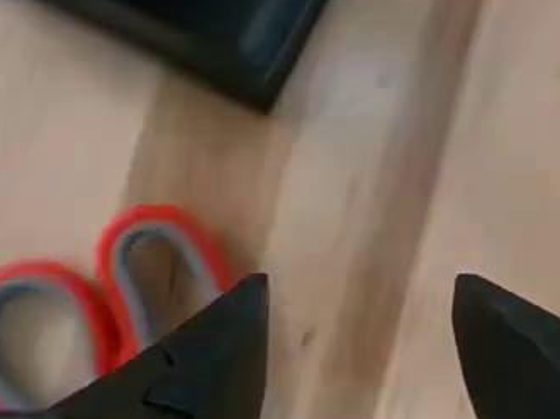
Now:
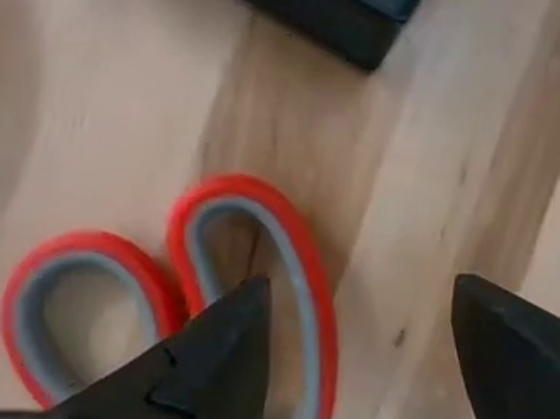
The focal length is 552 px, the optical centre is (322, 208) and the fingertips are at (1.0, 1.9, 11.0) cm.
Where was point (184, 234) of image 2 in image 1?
[112, 257]
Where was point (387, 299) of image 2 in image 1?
[293, 304]
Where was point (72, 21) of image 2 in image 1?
[16, 86]
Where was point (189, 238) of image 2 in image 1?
[116, 260]
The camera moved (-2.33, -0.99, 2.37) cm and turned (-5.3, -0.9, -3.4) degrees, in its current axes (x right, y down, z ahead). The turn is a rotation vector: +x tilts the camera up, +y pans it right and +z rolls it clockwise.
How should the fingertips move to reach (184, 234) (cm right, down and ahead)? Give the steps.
Same point in image 1: (112, 257)
Lens distortion: small
With the camera's turn undone = (112, 257) rotated by (5.3, 0.9, 3.4) degrees = (121, 194)
Shift in x = 121 - 184 = -63 px
Pixels from centre = 121 - 322 = -201 px
Depth = (focal length * move right - pixels from centre * move ahead) / shift = (552 * (-2.33) - (-201) * 2.37) / (-63) = (-1286.16 - (-476.37)) / (-63) = -809.79 / (-63) = 12.9 cm
Right of the camera = (x - centre x) * depth / focal length = (184 - 322) * 12.9 / 552 = -3.2 cm
Down from the camera = (y - centre y) * depth / focal length = (234 - 208) * 12.9 / 552 = 0.6 cm
From the fingertips = (right, down, depth) - fingertips = (-3.2, 0.6, 12.9) - (1.0, 1.9, 11.0) = (-4.2, -1.3, 1.9) cm
Between the fingers? no
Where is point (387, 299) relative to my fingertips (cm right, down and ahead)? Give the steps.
Same point in image 1: (293, 304)
Lens distortion: small
With the camera's turn undone = (293, 304) rotated by (5.3, 0.9, 3.4) degrees = (298, 250)
Shift in x = 298 - 387 = -89 px
Pixels from centre = 298 - 322 = -24 px
Depth = (focal length * move right - pixels from centre * move ahead) / shift = (552 * (-2.33) - (-24) * 2.37) / (-89) = (-1286.16 - (-56.88)) / (-89) = -1229.28 / (-89) = 13.8 cm
Right of the camera = (x - centre x) * depth / focal length = (387 - 322) * 13.8 / 552 = 1.6 cm
Down from the camera = (y - centre y) * depth / focal length = (299 - 208) * 13.8 / 552 = 2.3 cm
From the fingertips = (right, down, depth) - fingertips = (1.6, 2.3, 13.8) - (1.0, 1.9, 11.0) = (0.6, 0.4, 2.8) cm
Between the fingers? no
